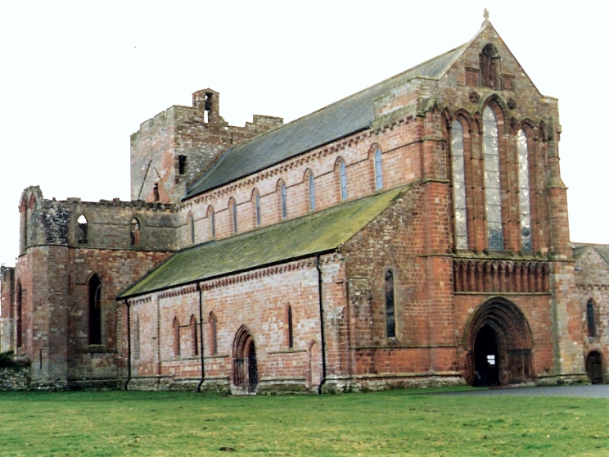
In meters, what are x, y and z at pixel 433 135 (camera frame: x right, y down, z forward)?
(5.55, -4.00, 45.63)

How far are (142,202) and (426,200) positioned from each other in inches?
1039

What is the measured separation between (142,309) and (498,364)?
22.6 meters

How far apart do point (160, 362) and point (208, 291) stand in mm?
7230

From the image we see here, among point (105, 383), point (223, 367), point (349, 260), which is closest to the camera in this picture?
point (349, 260)

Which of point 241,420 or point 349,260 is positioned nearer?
point 241,420

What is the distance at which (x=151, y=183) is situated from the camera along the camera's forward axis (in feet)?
238

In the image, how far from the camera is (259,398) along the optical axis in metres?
42.3

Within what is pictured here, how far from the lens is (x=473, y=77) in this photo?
47.8 meters

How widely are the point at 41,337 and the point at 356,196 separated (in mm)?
22761

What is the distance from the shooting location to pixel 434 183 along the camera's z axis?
45411mm

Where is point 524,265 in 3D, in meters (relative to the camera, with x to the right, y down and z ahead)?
(9.98, 1.69, 48.16)

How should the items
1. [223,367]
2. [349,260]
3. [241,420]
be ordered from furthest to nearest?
[223,367], [349,260], [241,420]

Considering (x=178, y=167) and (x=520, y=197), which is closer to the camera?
(x=520, y=197)

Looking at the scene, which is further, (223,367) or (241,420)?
(223,367)

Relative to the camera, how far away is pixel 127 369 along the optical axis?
6324 centimetres

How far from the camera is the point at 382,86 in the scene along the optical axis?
53.3 metres

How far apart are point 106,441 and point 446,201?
1016 inches

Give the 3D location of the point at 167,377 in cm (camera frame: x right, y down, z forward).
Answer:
(-749, 816, 5790)

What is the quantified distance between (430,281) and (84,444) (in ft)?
81.9

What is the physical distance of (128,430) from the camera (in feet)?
84.3

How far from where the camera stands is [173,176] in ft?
226

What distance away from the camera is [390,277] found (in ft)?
146
